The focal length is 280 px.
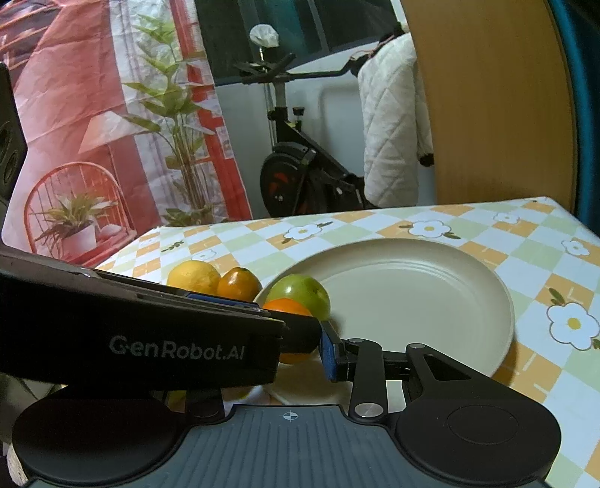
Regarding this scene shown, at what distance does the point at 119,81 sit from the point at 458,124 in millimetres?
1076

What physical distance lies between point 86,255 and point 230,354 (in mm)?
1055

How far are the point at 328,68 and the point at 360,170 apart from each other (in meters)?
0.548

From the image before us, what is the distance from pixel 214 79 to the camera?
4.417ft

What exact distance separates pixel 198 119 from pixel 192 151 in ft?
0.452

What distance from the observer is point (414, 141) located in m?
0.633

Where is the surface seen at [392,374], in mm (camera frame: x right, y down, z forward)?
(36, 39, 88)

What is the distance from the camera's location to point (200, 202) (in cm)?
108.5

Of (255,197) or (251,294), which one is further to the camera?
(255,197)

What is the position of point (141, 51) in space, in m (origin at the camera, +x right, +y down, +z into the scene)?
(-0.572, -0.815, 0.733)

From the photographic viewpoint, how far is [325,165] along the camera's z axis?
112.1 cm

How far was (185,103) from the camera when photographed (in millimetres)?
925

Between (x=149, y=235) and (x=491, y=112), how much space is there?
778mm

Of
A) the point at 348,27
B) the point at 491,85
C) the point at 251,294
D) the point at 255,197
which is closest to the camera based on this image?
the point at 251,294

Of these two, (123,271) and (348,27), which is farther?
(348,27)

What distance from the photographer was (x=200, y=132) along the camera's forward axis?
1.002 m

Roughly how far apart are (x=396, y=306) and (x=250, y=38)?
185.2 cm

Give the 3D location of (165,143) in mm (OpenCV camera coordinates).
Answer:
(-475, -456, 930)

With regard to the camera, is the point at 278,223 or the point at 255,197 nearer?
the point at 278,223

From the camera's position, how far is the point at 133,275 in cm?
41.8

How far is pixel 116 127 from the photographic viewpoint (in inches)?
30.97

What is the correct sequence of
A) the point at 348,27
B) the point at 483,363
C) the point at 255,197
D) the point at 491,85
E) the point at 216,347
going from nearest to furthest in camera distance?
the point at 216,347 → the point at 483,363 → the point at 491,85 → the point at 348,27 → the point at 255,197

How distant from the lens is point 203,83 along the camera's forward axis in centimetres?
94.3
